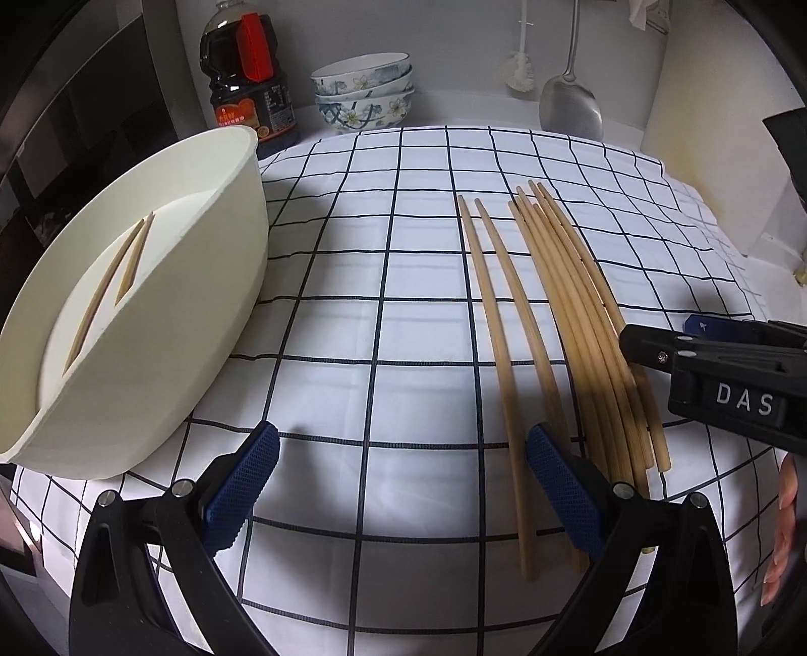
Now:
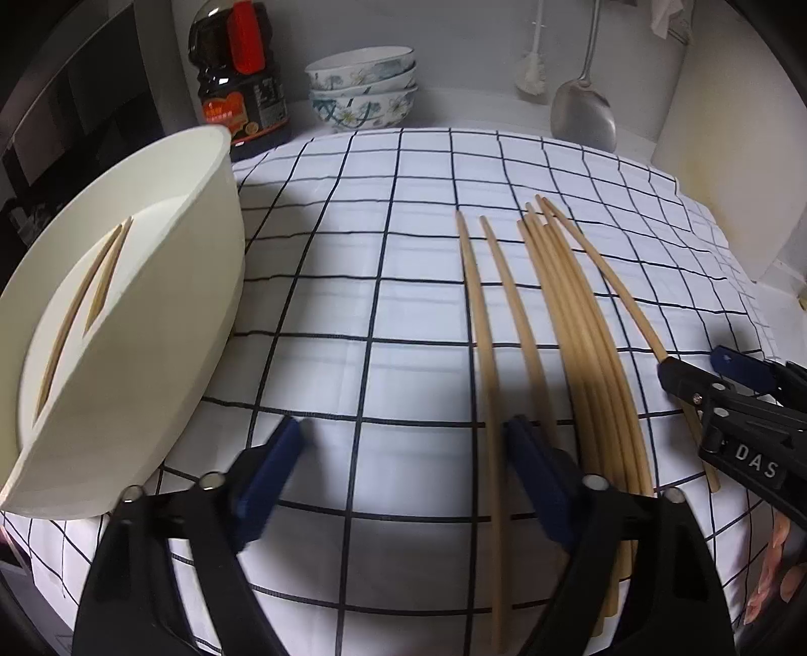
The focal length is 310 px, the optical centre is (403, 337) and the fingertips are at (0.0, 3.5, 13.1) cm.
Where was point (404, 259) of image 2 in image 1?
[408, 235]
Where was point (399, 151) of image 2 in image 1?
[400, 147]
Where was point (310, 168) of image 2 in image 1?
[320, 165]
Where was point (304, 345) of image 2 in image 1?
[324, 304]
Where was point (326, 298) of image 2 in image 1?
[341, 269]
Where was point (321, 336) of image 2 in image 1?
[338, 297]
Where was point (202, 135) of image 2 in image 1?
[226, 134]
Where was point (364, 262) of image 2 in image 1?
[373, 239]
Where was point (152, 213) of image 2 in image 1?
[175, 207]
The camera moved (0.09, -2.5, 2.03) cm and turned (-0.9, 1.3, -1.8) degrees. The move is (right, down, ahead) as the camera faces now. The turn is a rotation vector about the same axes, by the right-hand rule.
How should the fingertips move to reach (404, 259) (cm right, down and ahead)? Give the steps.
Same point in image 1: (408, 235)
Lens distortion: too large to triangulate
Depth by eye: about 17.4 cm
Right of the camera = (x - centre x) * depth / focal length = (404 - 403) * 17.4 / 310 = 0.1 cm
Down from the camera = (y - centre y) * depth / focal length = (259 - 337) * 17.4 / 310 = -4.4 cm
Offset = (right, down, depth) - fingertips = (0.1, -4.4, 17.4) - (0.0, 3.5, 13.1) = (0.1, -7.9, 4.3) cm
Would closing now pinch that exact spot? no
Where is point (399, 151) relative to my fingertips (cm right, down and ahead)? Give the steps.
Same point in image 1: (400, 147)
Lens distortion: too large to triangulate
Depth by eye: about 24.1 cm
Right of the camera: about -0.4 cm
Down from the camera: about -16.6 cm
Offset = (right, down, depth) - fingertips = (-0.4, -16.6, 24.1) - (0.0, 3.5, 13.1) = (-0.4, -20.1, 11.0) cm
Would closing now pinch that exact spot? no
